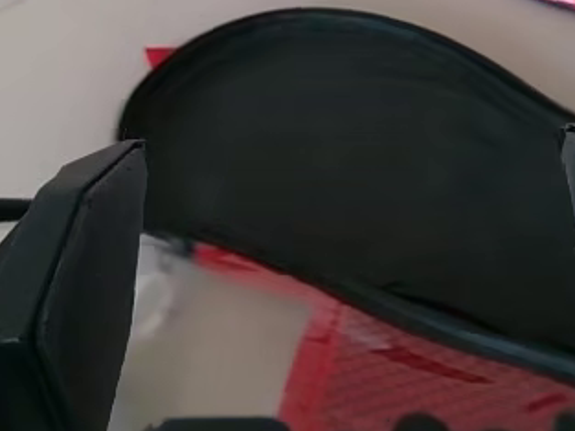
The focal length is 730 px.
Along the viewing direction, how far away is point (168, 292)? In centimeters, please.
28.1 centimeters

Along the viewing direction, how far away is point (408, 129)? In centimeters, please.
33.5 centimeters

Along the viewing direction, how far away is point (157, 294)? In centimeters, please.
28.1 centimeters

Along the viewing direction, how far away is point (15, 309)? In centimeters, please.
8.1 centimeters

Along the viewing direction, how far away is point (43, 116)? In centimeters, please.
36.4 centimeters

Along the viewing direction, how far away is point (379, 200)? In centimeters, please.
30.5 centimeters

